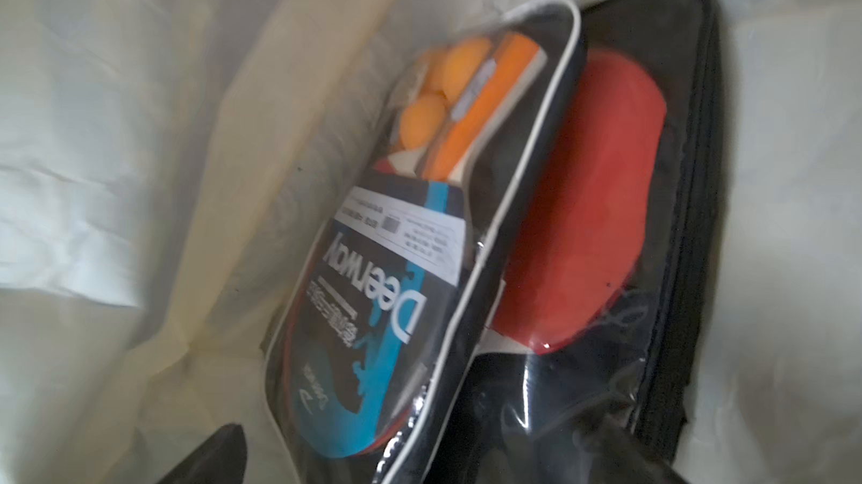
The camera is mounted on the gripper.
Along the approach direction, how far is the pack at <404, 268> past the fingertips? No need to be exact. Reply in plain English.
=> Along the gripper's pointing direction, the pack at <404, 268> lies ahead of the fingertips by 9 centimetres.
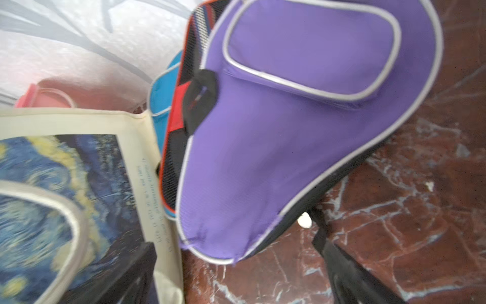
Along the approach direction, how far is the purple case at <302, 118> past the fingertips? No need to be exact. Reply in plain English.
=> Along the gripper's pointing direction, the purple case at <302, 118> lies ahead of the fingertips by 8 centimetres.
